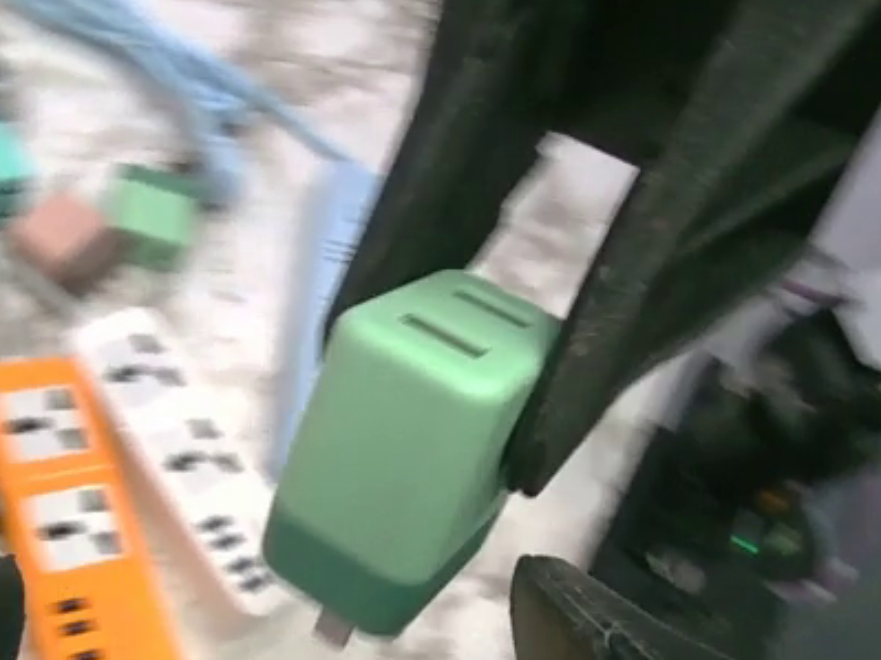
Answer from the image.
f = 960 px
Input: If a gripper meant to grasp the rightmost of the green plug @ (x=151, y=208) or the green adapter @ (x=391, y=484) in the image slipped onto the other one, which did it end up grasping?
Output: The green plug.
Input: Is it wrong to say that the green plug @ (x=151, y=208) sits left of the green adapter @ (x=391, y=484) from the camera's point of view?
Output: No.
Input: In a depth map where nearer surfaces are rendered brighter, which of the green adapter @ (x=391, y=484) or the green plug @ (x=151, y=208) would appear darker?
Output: The green plug.
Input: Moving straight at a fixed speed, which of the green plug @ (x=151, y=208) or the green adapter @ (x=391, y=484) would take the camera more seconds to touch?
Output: The green plug.
